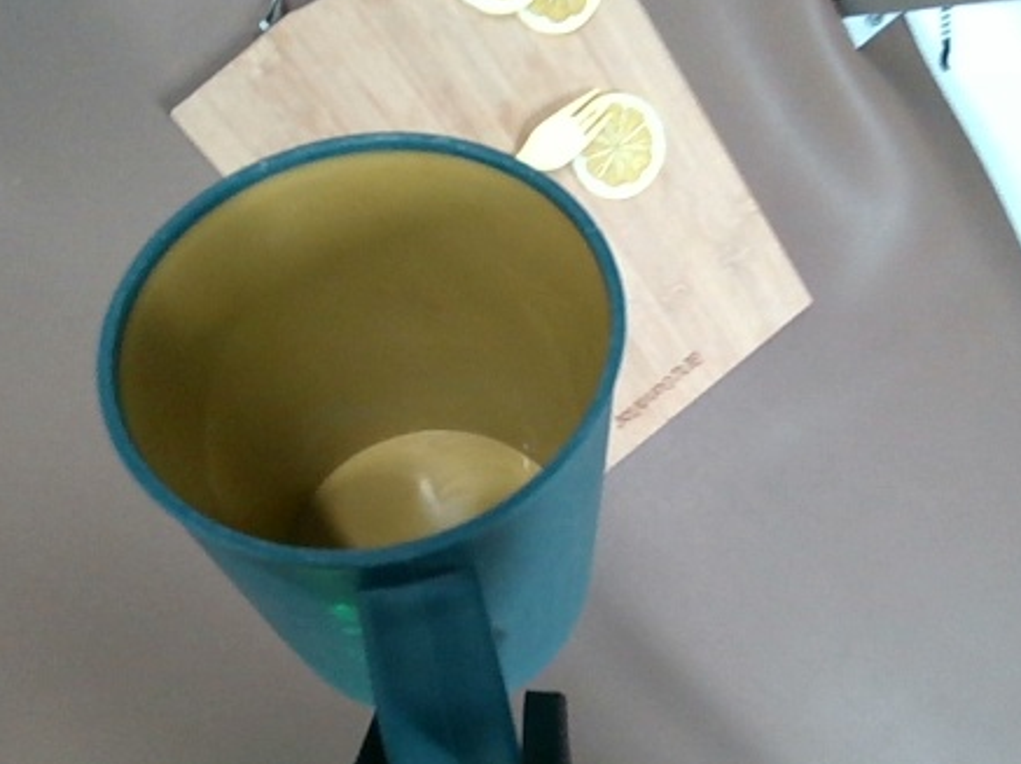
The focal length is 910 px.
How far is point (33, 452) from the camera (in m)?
0.513
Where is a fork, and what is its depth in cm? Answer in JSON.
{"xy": [571, 127], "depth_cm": 51.2}
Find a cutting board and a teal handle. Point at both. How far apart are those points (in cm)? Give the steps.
Cutting board: at (389, 52), depth ≈ 47.8 cm
Teal handle: at (445, 718), depth ≈ 12.0 cm
Gap in the image plane ≈ 24.8 cm
Depth gap = 47.8 − 12.0 = 35.8 cm
Total distance = √(gap in the image plane² + depth gap²) = √(24.8² + 35.8²) = 43.6 cm
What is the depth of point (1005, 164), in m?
0.625
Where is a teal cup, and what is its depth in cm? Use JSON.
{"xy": [363, 349], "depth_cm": 19.8}
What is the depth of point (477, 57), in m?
0.492
